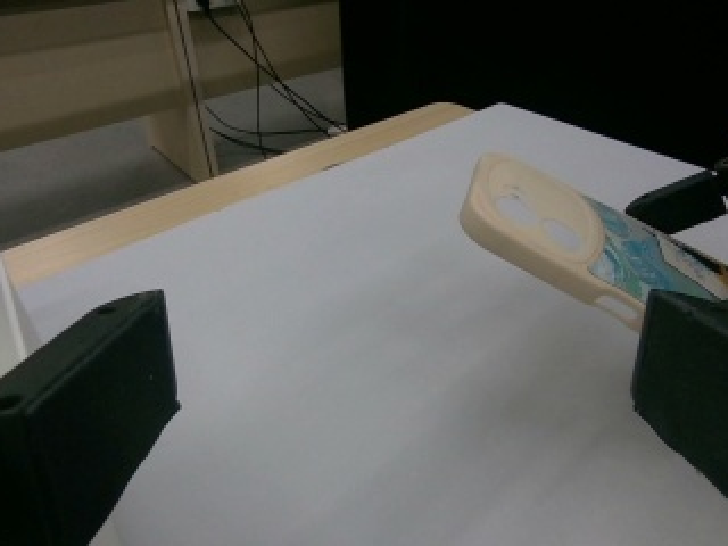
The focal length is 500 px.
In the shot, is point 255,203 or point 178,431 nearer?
point 178,431

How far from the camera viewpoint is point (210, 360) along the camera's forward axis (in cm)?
29.7

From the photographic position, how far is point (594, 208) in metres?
0.23

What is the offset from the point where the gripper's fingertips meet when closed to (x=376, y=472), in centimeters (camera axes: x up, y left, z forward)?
(-8.9, 0.3, 12.6)

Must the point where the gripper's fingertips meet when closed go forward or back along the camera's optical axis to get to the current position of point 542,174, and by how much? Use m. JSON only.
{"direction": "forward", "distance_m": 0.123}

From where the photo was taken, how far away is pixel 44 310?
331 mm

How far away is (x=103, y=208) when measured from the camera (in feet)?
5.70

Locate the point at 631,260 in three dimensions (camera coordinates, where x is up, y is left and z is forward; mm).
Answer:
(5, -112, 206)

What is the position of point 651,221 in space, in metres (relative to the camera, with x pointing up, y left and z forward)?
(0.026, -0.148, 0.252)

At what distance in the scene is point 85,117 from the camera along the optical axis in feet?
4.72

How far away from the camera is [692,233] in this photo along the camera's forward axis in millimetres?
393

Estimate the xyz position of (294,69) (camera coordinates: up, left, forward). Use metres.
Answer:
(0.737, 0.251, 1.781)

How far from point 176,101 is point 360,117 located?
23.89 inches

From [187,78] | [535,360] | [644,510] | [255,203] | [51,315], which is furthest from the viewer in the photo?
[187,78]

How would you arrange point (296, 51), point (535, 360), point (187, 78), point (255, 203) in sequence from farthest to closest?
point (296, 51), point (187, 78), point (255, 203), point (535, 360)

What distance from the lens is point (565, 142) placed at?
21.09 inches

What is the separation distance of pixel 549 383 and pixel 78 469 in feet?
0.86

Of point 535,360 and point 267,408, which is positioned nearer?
point 267,408

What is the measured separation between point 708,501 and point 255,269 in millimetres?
298

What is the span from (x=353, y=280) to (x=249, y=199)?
7.42 inches

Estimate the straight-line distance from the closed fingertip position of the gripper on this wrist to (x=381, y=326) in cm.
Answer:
20.7

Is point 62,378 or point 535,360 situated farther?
point 535,360

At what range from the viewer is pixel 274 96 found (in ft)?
7.71

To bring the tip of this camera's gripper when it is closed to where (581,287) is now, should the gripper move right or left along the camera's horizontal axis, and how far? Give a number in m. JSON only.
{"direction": "right", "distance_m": 0.074}

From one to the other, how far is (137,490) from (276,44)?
171.1 centimetres

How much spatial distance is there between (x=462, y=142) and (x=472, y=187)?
1.172ft

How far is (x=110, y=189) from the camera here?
1.83 meters
